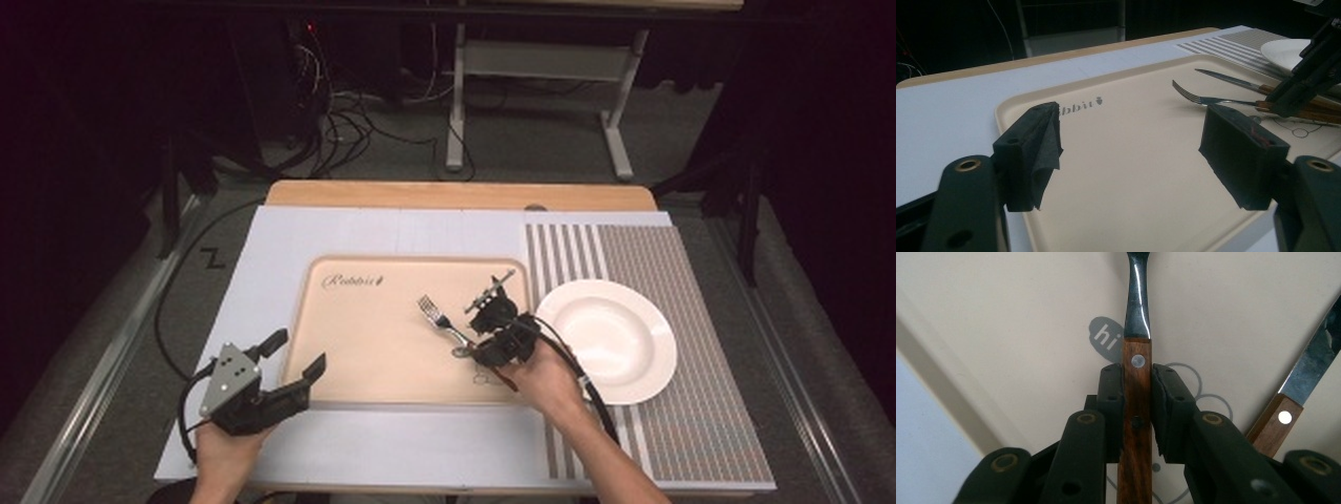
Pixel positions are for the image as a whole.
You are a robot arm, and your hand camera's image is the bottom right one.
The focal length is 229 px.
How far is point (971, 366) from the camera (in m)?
0.124
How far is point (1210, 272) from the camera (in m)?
0.122
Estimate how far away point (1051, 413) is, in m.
0.120
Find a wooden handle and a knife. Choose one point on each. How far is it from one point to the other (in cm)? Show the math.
Wooden handle: pixel (1136, 371), depth ≈ 9.3 cm
Knife: pixel (1311, 371), depth ≈ 11.1 cm
Gap across the image ≈ 8.7 cm
Depth gap = 11.1 − 9.3 = 1.8 cm
Total distance = √(gap across the image² + depth gap²) = √(8.7² + 1.8²) = 8.9 cm
